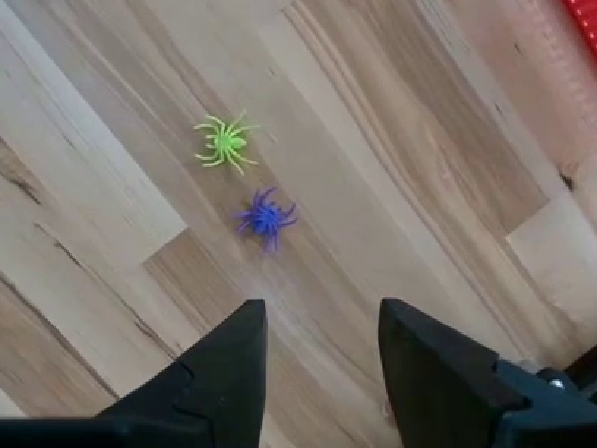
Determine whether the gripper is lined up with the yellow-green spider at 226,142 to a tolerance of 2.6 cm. No
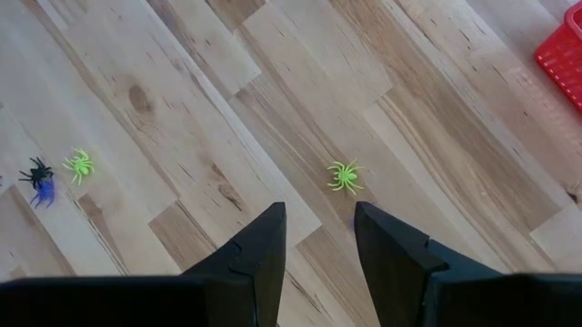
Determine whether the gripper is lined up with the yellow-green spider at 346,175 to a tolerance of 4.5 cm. No
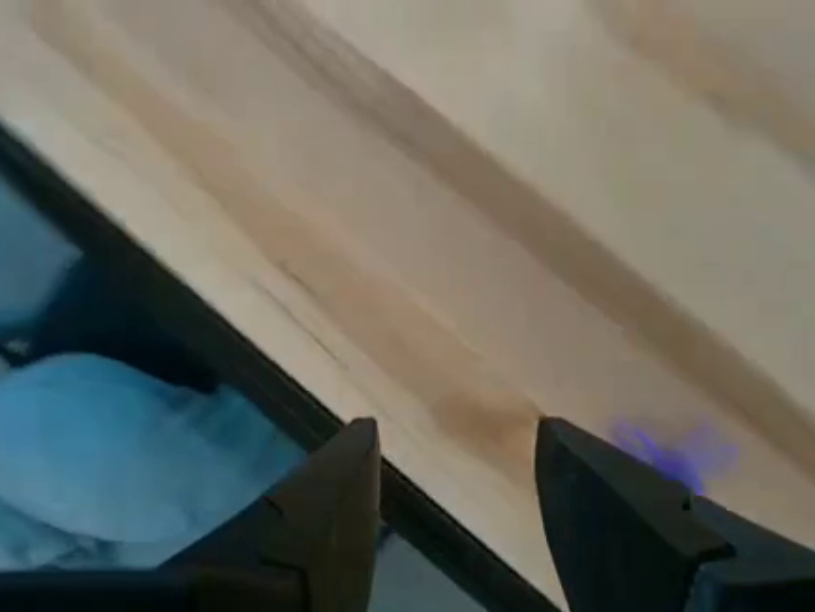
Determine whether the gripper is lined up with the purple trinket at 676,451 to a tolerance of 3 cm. No
